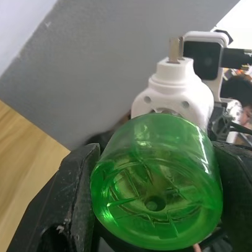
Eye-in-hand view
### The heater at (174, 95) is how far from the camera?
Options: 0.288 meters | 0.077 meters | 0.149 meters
0.149 meters

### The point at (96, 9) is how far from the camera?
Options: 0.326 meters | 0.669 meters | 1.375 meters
0.669 meters

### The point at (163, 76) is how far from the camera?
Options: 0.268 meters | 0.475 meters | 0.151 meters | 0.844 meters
0.151 meters

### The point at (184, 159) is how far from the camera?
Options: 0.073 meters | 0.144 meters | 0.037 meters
0.073 meters

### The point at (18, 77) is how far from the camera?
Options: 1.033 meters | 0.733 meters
0.733 meters

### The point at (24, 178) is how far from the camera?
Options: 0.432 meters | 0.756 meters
0.432 meters

